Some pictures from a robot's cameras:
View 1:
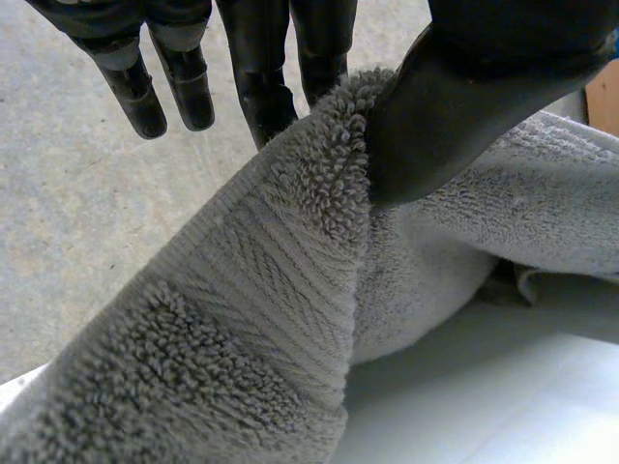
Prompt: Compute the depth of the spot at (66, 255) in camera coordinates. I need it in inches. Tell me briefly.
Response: The spot at (66, 255) lies at roughly 22.7in from the camera.

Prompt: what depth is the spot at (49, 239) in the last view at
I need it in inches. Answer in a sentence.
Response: The spot at (49, 239) in the last view appears at a camera distance of 22.2in.

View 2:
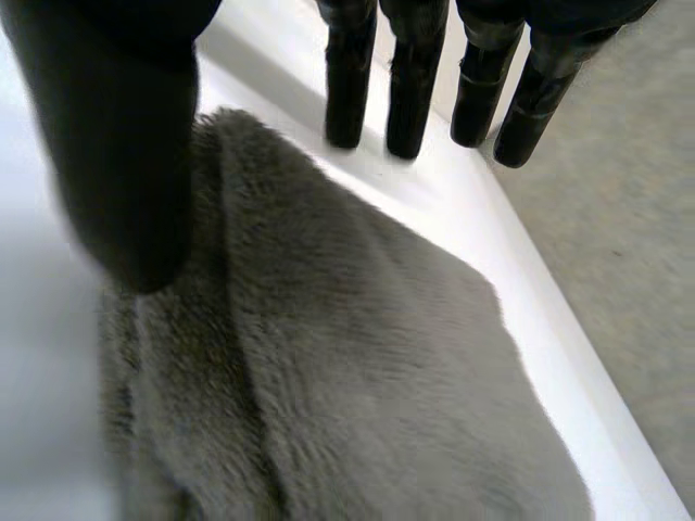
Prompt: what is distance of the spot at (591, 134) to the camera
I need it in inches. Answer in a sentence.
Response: The distance between the lens and the spot at (591, 134) is 29.2in.

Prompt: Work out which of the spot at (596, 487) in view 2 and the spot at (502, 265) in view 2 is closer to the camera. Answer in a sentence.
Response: Between the spot at (596, 487) in view 2 and the spot at (502, 265) in view 2, the one that comes first in depth is the spot at (596, 487) in view 2.

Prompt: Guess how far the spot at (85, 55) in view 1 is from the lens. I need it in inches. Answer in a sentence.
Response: The depth at the spot at (85, 55) in view 1 is 22.3in.

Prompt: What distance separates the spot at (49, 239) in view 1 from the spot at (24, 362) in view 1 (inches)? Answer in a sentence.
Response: The straight-line distance between the spot at (49, 239) in view 1 and the spot at (24, 362) in view 1 is 7.4in.

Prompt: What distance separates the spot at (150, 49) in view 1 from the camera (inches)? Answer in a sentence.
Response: The spot at (150, 49) in view 1 appears at a camera distance of 23.9in.

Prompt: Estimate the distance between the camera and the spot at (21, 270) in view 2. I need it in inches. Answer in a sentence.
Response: Relative to the camera, the spot at (21, 270) in view 2 sits at a depth of 5.4in.

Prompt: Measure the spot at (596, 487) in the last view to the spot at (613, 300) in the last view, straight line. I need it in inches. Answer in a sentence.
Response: Taking depth into account, the spot at (596, 487) in the last view and the spot at (613, 300) in the last view are 13.9in apart.

